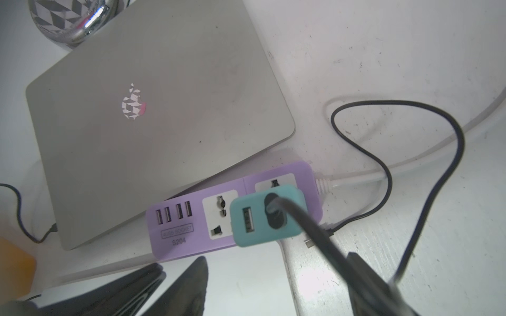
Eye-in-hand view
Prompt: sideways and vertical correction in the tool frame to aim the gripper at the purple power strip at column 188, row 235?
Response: left: 6.2 cm, down: 3.6 cm

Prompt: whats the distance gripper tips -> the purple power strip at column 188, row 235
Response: 8.7 cm

